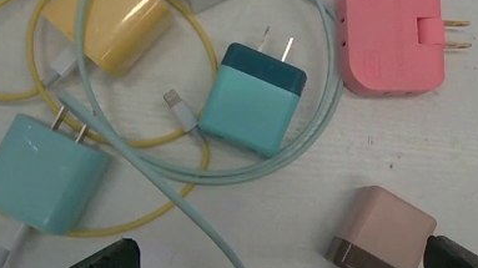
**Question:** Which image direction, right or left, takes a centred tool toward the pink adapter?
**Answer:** Right.

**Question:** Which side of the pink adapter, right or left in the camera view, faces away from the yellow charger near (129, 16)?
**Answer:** Right.

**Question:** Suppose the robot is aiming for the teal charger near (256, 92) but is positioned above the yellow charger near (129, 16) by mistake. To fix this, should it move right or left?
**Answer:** Right.

